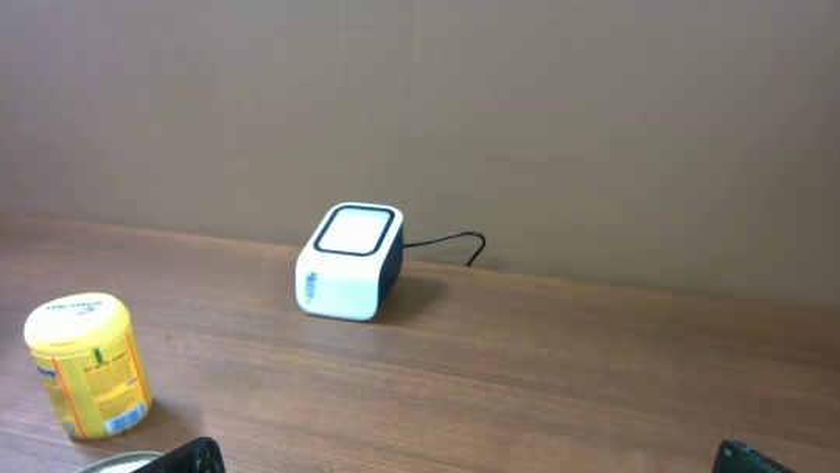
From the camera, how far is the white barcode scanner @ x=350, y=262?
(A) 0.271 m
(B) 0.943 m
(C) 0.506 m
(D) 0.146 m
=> C
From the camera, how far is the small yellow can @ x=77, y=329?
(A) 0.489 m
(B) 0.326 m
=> B
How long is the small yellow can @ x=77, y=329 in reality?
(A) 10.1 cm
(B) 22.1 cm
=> A
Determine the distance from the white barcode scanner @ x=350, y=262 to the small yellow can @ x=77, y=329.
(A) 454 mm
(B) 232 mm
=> B
